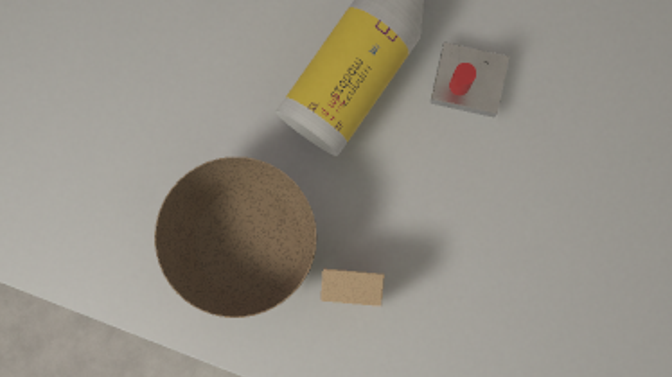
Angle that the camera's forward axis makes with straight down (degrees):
8
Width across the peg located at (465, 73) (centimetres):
2.0
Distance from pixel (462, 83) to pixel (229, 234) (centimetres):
26.1
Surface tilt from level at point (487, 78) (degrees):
0
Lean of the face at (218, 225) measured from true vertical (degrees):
90
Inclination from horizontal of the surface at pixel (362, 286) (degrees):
0
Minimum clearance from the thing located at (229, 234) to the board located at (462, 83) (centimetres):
15.6
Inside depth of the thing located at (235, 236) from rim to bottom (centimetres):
7.1
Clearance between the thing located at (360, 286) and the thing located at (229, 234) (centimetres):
1.1
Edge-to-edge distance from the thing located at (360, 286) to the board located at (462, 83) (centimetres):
17.3
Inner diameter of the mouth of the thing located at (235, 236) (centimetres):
13.8
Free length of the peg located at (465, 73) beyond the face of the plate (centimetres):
4.0
